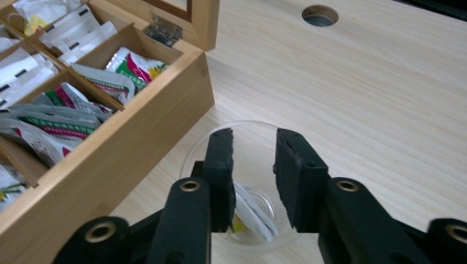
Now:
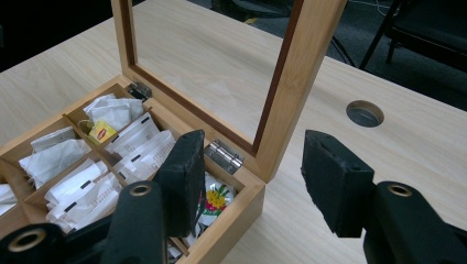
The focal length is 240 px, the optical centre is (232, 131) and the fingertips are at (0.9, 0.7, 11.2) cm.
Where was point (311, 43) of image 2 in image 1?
out of view
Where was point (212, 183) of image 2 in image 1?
[154, 63]
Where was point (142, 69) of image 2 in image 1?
out of view
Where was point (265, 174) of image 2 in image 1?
[203, 40]
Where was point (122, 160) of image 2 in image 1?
[63, 55]
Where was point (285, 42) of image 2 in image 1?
out of view
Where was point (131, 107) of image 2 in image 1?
[69, 3]
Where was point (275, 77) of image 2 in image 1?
out of view
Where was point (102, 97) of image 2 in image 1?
out of view
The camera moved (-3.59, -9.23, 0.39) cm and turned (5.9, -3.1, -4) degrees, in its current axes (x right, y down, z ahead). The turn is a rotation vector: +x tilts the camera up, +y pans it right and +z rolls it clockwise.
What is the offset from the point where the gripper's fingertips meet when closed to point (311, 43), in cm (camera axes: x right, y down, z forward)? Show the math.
Match in image 1: out of view, so can't triangulate
Estimated depth ≈ 13.1 cm
Right of the camera = (x - centre x) · depth / focal length = (311 - 232) · 13.1 / 240 = 4.3 cm
Down from the camera = (y - centre y) · depth / focal length = (43 - 131) · 13.1 / 240 = -4.8 cm
From the fingertips = (right, down, depth) - fingertips = (4.3, -4.8, 13.1) - (0.9, 0.7, 11.2) = (3.4, -5.5, 1.9) cm
Between the fingers? no
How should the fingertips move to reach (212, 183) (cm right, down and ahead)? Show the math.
Match in image 1: (154, 63)
Lens distortion: small
Corrected for the turn = (154, 63) rotated by (-5.9, 3.1, 4) degrees = (174, 85)
Shift in y = 85 - 183 = -98 px
Pixels from centre = 85 - 131 = -46 px
Depth = (focal length · move down - pixels from centre · move ahead) / shift = (240 · (-9.23) - (-46) · 0.39) / (-98) = (-2215.2 - (-17.94)) / (-98) = -2197.26 / (-98) = 22.4 cm
Right of the camera = (x - centre x) · depth / focal length = (212 - 232) · 22.4 / 240 = -1.9 cm
Down from the camera = (y - centre y) · depth / focal length = (183 - 131) · 22.4 / 240 = 4.9 cm
From the fingertips = (right, down, depth) - fingertips = (-1.9, 4.9, 22.4) - (0.9, 0.7, 11.2) = (-2.8, 4.2, 11.2) cm
Between the fingers? no
